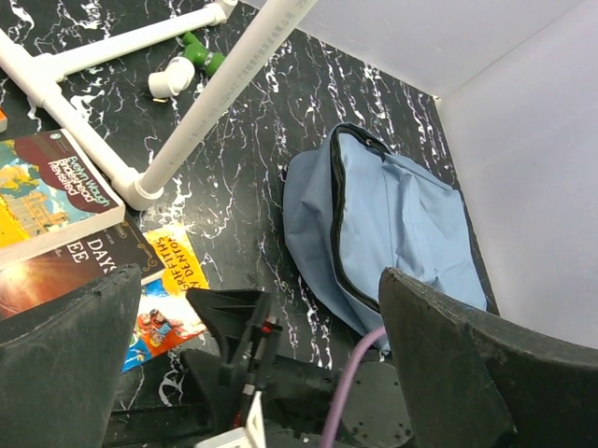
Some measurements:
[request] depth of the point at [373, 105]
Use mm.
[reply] Approx. 906 millimetres
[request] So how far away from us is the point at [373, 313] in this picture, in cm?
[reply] Approx. 56 centimetres
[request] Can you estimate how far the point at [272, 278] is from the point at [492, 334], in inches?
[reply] Approx. 19 inches
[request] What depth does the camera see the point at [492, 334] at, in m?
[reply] Approx. 0.09 metres
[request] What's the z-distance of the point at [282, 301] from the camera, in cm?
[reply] Approx. 56 centimetres
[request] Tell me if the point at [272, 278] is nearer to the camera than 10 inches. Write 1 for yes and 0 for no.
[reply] 0
